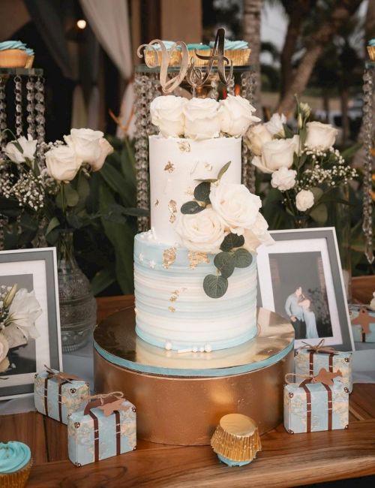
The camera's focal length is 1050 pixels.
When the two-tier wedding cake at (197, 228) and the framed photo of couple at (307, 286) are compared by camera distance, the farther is the framed photo of couple.
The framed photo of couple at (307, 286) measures 0.17 m across.
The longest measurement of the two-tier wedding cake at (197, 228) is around 0.38 m.
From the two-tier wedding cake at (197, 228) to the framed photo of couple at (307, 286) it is 0.47 m.
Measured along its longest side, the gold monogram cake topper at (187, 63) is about 0.15 m.
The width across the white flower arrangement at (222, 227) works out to 0.13 m.
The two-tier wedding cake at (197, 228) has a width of 0.20 m.
